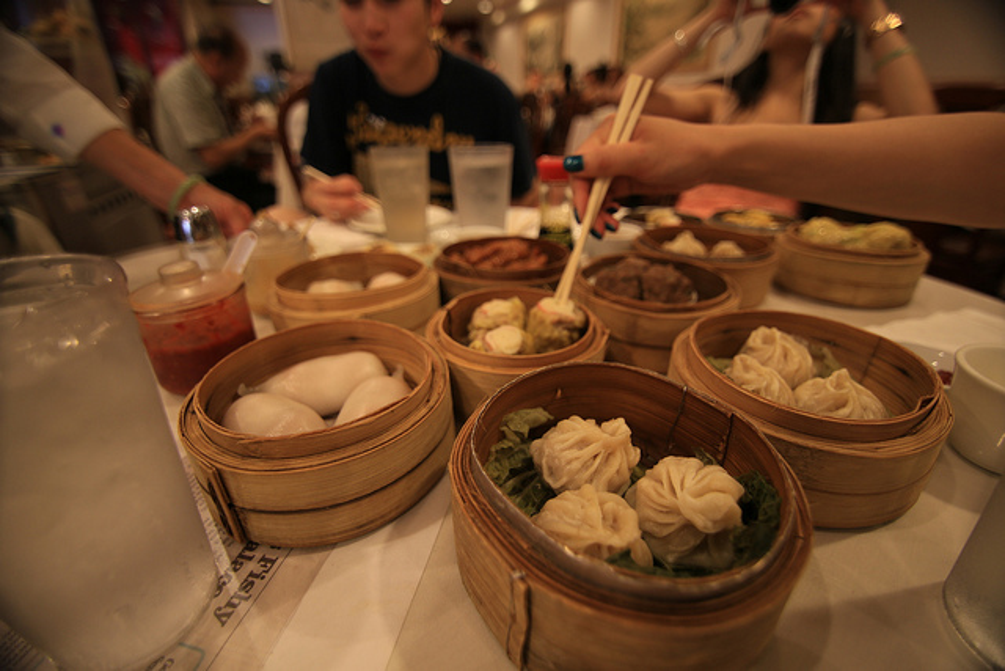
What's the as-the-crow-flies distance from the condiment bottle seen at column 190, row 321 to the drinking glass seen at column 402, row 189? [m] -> 0.322 m
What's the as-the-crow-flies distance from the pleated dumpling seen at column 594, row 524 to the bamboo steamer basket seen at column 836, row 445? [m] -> 0.139 m
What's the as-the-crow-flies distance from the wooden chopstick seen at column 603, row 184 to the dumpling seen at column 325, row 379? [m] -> 0.262 m
